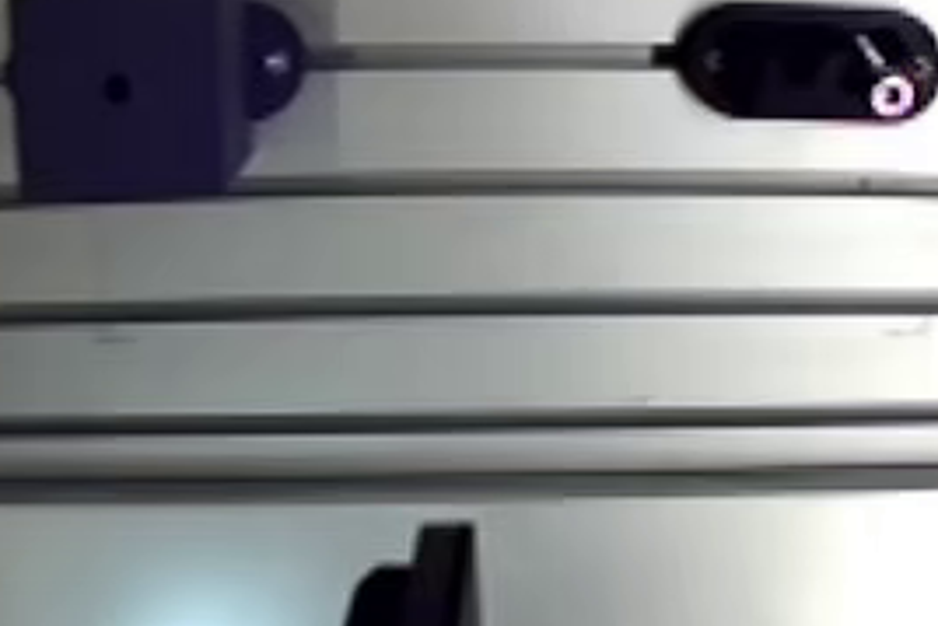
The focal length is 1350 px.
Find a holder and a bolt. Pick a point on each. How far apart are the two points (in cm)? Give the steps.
Holder: pixel (810, 61), depth ≈ 50.0 cm
Bolt: pixel (887, 89), depth ≈ 50.1 cm
Gap in the image plane ≈ 3.2 cm
Depth gap = 50.1 − 50.0 = 0.1 cm
Distance = √(gap in the image plane² + depth gap²) = √(3.2² + 0.1²) = 3.2 cm
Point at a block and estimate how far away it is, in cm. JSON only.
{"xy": [127, 78], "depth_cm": 42.7}
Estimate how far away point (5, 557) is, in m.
0.545
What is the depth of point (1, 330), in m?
0.524
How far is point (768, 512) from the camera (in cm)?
57.1
